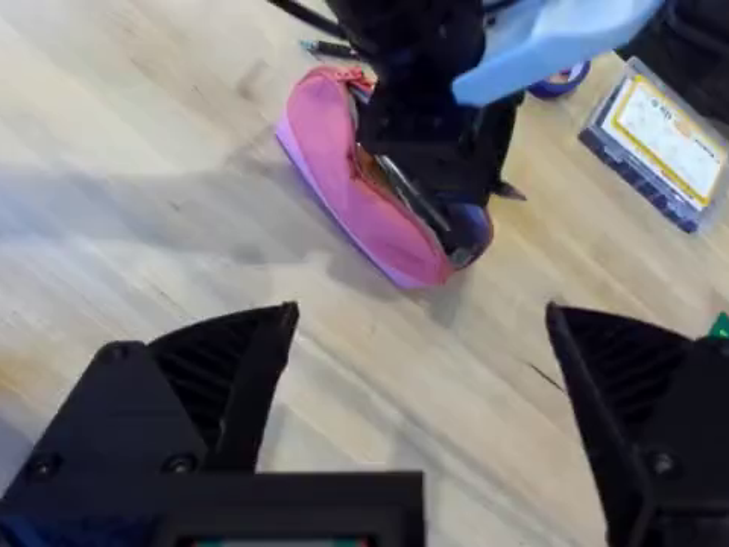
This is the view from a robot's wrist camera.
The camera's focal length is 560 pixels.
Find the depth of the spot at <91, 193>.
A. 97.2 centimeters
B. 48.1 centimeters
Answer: B. 48.1 centimeters
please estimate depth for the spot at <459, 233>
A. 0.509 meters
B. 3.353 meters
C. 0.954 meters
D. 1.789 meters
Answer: A. 0.509 meters
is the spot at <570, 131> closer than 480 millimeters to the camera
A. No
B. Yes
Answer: A. No
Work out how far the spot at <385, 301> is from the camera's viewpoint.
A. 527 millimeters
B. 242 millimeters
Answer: A. 527 millimeters
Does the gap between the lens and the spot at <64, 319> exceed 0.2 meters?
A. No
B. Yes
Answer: B. Yes
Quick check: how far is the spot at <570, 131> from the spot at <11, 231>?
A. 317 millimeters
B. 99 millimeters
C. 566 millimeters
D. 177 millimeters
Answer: C. 566 millimeters
